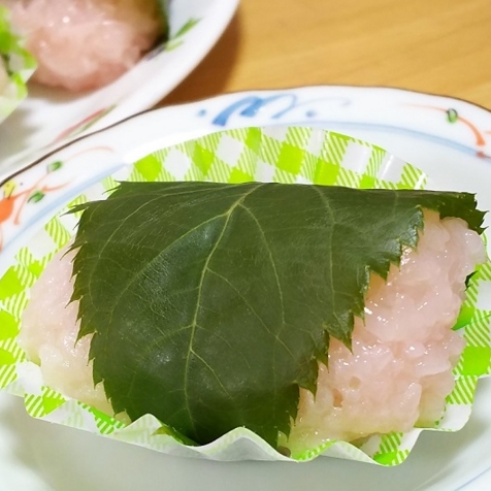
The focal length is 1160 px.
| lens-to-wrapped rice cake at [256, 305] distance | 0.178 m. |
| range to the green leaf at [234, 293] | 0.180 m. |
